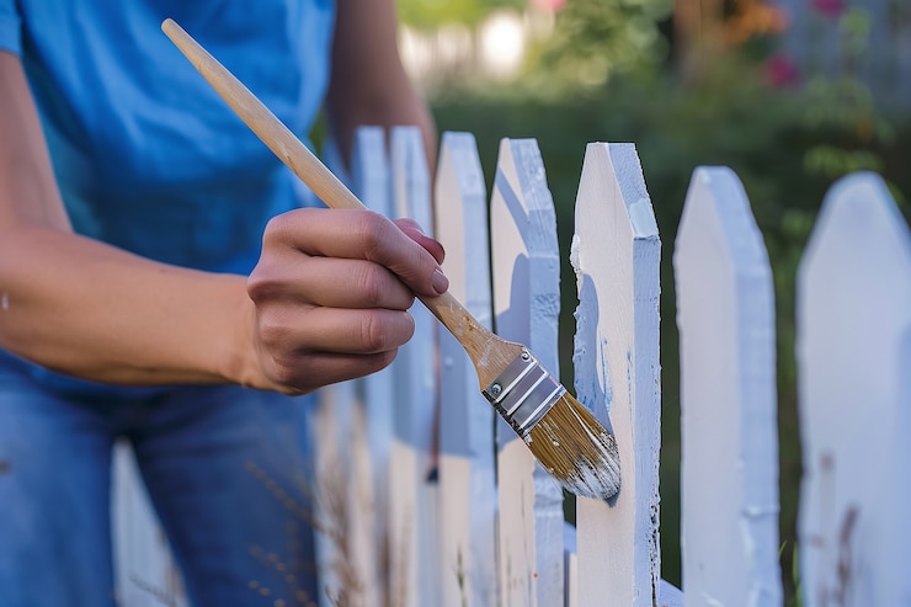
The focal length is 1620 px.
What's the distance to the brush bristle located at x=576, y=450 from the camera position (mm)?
I'd estimate 762 mm.
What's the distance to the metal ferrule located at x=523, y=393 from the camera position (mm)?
I'd estimate 745 mm.
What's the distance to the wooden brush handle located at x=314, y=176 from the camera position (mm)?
I'd estimate 755 mm.
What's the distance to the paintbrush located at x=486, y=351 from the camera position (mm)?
I'd estimate 749 mm.
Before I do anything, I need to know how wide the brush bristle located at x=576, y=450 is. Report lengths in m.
Just about 0.034 m.
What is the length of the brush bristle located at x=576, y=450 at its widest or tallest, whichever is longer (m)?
Estimated 0.050 m.
